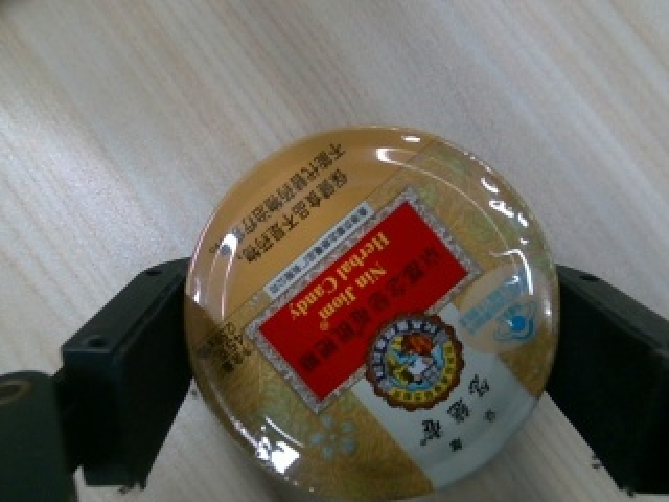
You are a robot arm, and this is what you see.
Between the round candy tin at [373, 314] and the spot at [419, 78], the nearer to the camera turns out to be the round candy tin at [373, 314].
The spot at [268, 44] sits eleven centimetres from the camera.
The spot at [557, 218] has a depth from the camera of eleven centimetres.
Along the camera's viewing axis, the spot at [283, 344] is eight centimetres out.
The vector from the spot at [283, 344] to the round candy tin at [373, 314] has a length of two centimetres.
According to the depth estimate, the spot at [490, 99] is eleven centimetres from the camera.
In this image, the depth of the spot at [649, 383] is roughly seven centimetres.
